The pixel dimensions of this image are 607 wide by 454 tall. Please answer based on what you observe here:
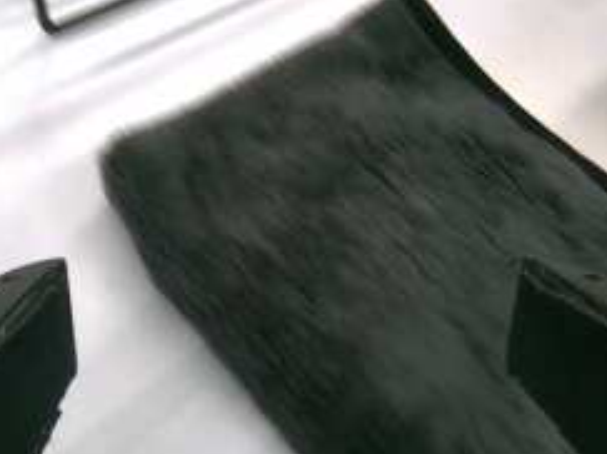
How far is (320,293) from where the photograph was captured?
15.4 centimetres

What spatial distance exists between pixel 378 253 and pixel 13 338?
0.373 ft

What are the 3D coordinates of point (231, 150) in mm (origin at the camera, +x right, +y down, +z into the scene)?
(-23, -24, 170)

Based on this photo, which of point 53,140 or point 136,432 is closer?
point 136,432

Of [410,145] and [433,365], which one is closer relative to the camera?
[433,365]

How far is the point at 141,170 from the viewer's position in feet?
0.510

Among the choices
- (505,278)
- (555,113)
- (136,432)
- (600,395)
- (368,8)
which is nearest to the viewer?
(600,395)

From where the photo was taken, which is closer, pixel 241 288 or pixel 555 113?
pixel 241 288

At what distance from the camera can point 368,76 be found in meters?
0.202

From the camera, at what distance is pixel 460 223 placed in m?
0.179

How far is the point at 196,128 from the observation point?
0.557 ft

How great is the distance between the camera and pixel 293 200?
167mm

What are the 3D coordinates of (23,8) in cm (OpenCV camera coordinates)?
(-11.1, -8.7, 20.5)

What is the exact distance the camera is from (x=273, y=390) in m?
0.143

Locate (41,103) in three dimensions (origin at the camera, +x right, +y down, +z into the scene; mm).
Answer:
(-94, -44, 185)

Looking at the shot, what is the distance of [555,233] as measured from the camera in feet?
0.609

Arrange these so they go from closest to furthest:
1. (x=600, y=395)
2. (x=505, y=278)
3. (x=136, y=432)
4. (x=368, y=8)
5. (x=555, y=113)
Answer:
(x=600, y=395)
(x=136, y=432)
(x=505, y=278)
(x=368, y=8)
(x=555, y=113)

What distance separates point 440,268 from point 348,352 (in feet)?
0.138

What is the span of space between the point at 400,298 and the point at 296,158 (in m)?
0.054

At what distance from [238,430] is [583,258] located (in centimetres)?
12.1

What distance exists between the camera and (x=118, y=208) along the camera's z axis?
0.150 metres

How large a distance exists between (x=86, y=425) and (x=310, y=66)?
0.140 meters

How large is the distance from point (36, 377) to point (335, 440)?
0.280 ft
